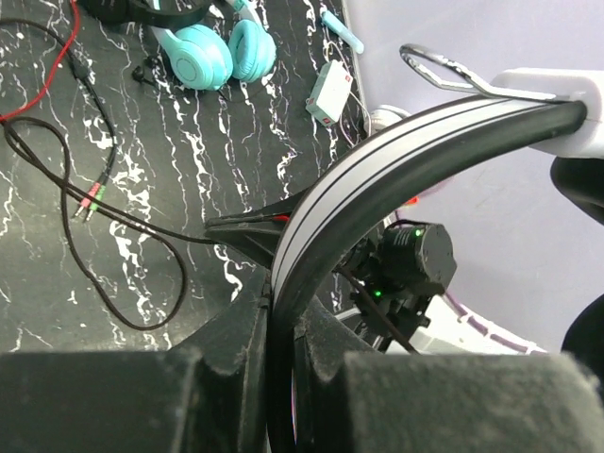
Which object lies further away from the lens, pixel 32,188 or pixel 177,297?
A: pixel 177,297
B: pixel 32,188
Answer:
A: pixel 177,297
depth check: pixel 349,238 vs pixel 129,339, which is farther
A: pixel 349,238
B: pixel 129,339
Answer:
B: pixel 129,339
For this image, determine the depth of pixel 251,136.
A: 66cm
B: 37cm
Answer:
A: 66cm
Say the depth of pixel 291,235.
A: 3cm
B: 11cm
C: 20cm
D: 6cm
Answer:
B: 11cm
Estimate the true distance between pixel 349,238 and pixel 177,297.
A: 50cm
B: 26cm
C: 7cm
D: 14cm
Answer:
A: 50cm
